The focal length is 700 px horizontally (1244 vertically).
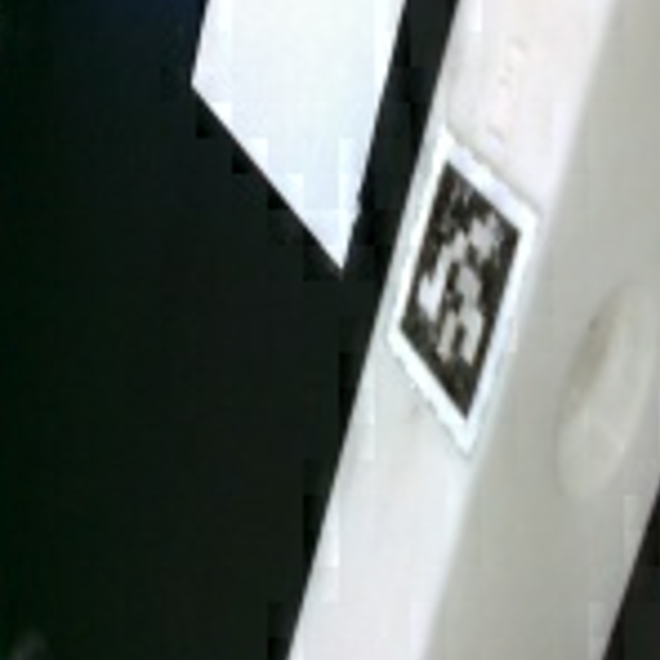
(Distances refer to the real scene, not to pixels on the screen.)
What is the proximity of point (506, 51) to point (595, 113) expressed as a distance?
0.02 meters

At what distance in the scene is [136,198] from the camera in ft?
1.24

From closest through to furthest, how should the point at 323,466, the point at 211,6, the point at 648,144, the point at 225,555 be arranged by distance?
the point at 648,144, the point at 323,466, the point at 225,555, the point at 211,6

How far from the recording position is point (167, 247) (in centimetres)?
34.3

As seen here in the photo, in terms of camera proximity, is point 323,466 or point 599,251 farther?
point 323,466

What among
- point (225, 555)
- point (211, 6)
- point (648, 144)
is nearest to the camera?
point (648, 144)

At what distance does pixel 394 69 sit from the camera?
0.23m

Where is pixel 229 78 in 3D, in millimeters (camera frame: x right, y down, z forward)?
(-43, -61, 310)

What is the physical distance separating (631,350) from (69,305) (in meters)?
0.38

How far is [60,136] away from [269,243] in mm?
262

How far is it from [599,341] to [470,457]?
0.03 meters

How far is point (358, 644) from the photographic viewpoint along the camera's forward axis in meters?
0.13

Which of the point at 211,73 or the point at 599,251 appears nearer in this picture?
the point at 599,251

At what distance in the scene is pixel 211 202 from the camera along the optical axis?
0.31m

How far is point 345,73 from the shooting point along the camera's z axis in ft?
0.81

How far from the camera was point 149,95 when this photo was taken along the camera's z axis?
37.4 centimetres

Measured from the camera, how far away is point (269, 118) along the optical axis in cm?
28.1

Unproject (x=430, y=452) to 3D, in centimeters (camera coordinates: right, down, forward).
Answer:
(1.7, 1.2, 12.0)

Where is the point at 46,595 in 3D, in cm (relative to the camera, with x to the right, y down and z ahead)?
(-16.3, 8.7, 42.2)

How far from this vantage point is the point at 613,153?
10.9 centimetres

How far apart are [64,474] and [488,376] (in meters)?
0.36

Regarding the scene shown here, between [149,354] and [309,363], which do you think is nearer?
[309,363]
